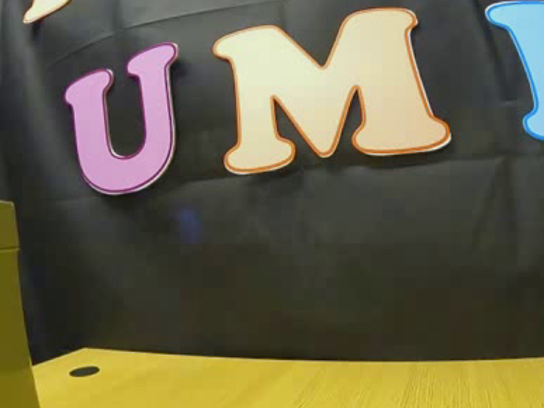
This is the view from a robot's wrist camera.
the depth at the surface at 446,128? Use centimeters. 66
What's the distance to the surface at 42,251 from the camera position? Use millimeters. 957
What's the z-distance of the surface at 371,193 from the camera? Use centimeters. 69
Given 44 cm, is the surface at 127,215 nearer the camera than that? No
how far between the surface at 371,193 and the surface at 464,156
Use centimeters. 16
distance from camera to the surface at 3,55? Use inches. 41
